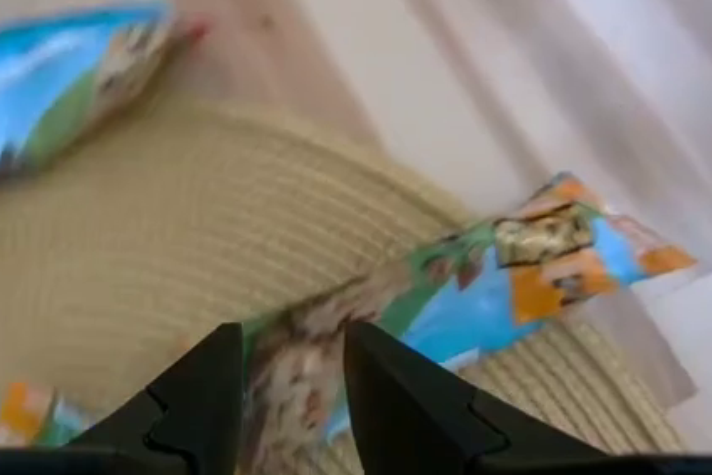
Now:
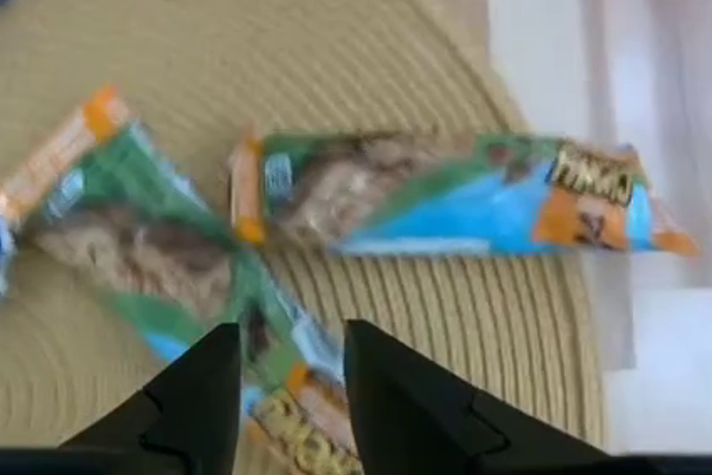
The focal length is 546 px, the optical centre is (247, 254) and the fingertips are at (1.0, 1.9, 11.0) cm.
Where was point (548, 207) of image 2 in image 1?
[515, 289]
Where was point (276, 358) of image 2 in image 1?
out of view
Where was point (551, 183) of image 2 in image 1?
[506, 267]
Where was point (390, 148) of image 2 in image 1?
[327, 311]
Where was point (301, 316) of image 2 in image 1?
out of view
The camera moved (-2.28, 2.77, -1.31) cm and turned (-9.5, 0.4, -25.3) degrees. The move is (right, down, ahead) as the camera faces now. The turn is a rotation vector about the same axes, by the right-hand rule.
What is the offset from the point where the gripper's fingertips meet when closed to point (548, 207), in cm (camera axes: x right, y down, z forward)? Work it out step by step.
Same point in image 1: (515, 289)
Lens distortion: small
With the camera's turn undone = (515, 289) rotated by (9.5, -0.4, 25.3) degrees = (486, 310)
Parallax in y = 310 - 207 = 103 px
Pixels from centre = 310 - 254 = 56 px
Depth = (focal length * move down - pixels from centre * move ahead) / parallax = (546 * 2.77 - 56 * (-1.31)) / 103 = (1512.42 - (-73.36)) / 103 = 1585.78 / 103 = 15.4 cm
Right of the camera = (x - centre x) * depth / focal length = (548 - 247) * 15.4 / 546 = 8.5 cm
Down from the camera = (y - centre y) * depth / focal length = (207 - 254) * 15.4 / 546 = -1.3 cm
Offset = (right, down, depth) - fingertips = (8.5, -1.3, 15.4) - (1.0, 1.9, 11.0) = (7.5, -3.2, 4.4) cm
Would closing now pinch that exact spot? no
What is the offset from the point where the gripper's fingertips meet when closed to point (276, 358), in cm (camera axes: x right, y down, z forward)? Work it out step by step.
Same point in image 1: out of view, so can't triangulate
Estimated depth: about 14.8 cm
Right of the camera = (x - centre x) * depth / focal length = (276 - 247) * 14.8 / 546 = 0.8 cm
Down from the camera = (y - centre y) * depth / focal length = (358 - 254) * 14.8 / 546 = 2.8 cm
Offset = (right, down, depth) - fingertips = (0.8, 2.8, 14.8) - (1.0, 1.9, 11.0) = (-0.2, 0.9, 3.8) cm
Would closing now pinch that exact spot? no
